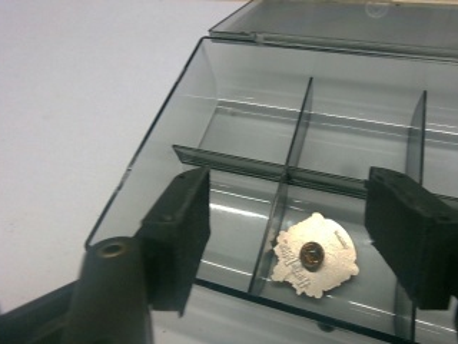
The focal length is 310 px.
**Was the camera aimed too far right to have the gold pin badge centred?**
No.

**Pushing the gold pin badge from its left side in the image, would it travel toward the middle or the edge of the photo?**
The edge.

